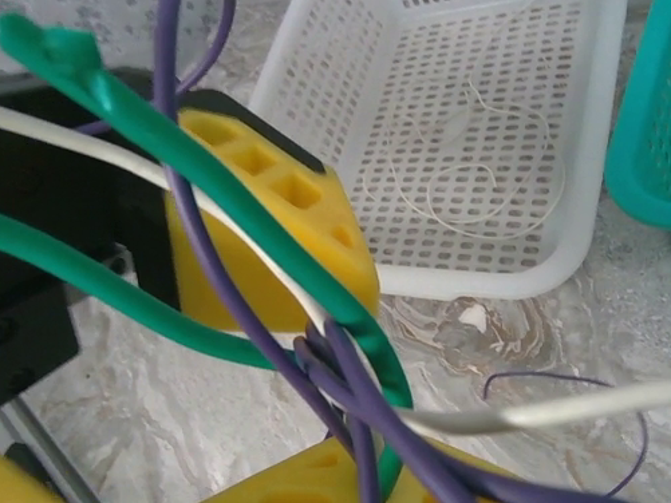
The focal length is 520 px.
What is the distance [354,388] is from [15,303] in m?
0.092

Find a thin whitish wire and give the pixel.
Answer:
(498, 183)

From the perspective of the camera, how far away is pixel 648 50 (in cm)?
26.7

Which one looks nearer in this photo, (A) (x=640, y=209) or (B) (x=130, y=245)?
(B) (x=130, y=245)

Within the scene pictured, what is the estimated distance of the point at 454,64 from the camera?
0.466 metres

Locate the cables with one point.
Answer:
[343,304]

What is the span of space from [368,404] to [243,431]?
1.277ft

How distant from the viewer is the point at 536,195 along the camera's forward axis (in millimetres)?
372

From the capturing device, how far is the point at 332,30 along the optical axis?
18.49 inches

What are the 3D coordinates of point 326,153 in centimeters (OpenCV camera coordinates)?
(-0.8, -8.6, 46.1)

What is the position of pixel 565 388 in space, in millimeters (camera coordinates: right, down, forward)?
(144, 86, 316)

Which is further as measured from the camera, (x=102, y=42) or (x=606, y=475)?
(x=102, y=42)

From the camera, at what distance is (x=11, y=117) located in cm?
9.9

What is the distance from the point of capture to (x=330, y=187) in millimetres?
123

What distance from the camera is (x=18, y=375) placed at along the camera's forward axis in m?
0.126

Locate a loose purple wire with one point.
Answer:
[547, 373]

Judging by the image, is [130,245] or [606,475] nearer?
[130,245]

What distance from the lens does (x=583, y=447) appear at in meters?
0.298

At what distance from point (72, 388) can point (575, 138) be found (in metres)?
0.532

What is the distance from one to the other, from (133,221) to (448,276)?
17.7 cm
